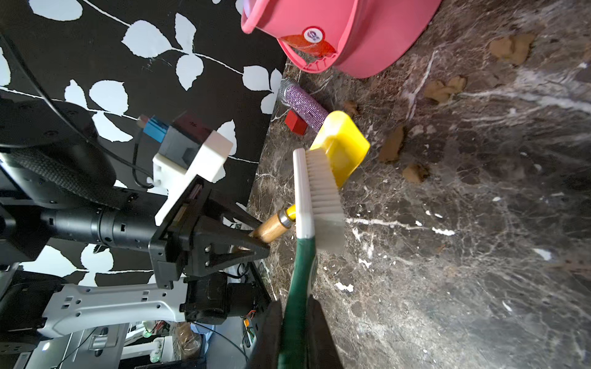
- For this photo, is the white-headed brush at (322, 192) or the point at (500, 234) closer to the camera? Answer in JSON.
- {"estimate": "white-headed brush at (322, 192)"}
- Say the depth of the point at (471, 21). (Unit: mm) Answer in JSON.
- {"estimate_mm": 198}
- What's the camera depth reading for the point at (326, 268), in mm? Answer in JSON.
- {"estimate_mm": 305}
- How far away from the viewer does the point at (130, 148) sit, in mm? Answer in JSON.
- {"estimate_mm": 566}
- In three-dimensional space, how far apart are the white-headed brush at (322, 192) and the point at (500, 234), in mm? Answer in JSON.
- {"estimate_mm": 139}
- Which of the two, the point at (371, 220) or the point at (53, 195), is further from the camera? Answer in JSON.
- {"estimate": "point at (371, 220)"}
